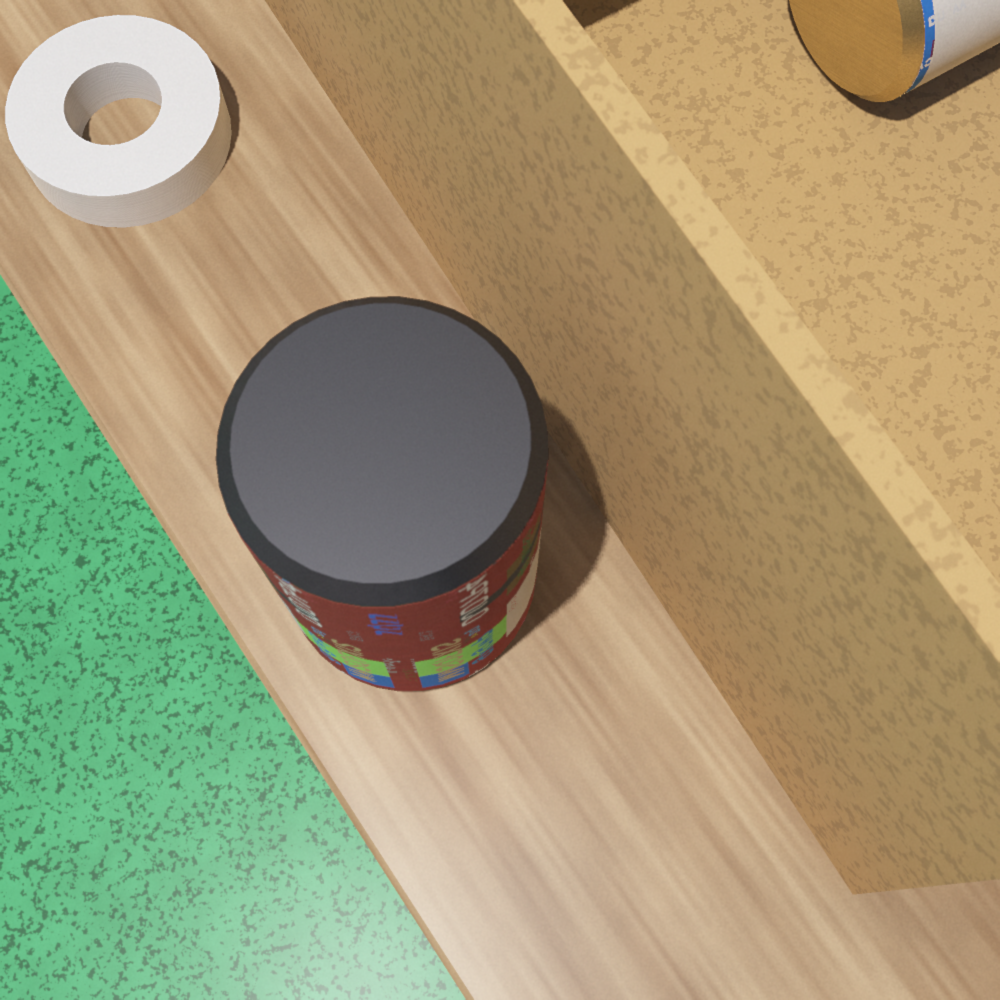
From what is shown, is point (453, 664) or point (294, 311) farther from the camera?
point (294, 311)

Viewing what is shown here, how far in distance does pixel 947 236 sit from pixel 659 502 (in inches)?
6.42

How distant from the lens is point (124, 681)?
3.749ft

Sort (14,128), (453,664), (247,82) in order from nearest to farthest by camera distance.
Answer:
(453,664)
(14,128)
(247,82)

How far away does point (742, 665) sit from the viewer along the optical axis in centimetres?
33.6

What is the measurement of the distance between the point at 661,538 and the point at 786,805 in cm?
8.7

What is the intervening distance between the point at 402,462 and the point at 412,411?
0.040 feet

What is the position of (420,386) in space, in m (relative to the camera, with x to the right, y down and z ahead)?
(-0.018, -0.025, 0.284)

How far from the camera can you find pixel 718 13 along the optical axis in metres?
0.446

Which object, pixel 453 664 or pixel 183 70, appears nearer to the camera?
pixel 453 664

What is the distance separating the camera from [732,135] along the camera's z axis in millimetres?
430

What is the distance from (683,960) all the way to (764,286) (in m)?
0.205

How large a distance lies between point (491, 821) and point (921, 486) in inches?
7.45

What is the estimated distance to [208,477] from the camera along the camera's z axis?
394 millimetres

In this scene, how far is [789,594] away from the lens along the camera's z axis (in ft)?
0.904

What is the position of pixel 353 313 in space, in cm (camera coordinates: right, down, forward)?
(-3.3, -4.2, 29.0)

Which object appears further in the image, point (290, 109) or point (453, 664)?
point (290, 109)

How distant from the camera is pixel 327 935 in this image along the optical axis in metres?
1.074

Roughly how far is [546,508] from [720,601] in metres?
0.081

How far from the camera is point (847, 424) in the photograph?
0.709 ft

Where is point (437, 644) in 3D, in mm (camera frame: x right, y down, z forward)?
(-15, 36, 315)

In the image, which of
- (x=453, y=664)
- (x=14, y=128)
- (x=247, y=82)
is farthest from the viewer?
(x=247, y=82)

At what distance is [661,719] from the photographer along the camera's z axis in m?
0.370
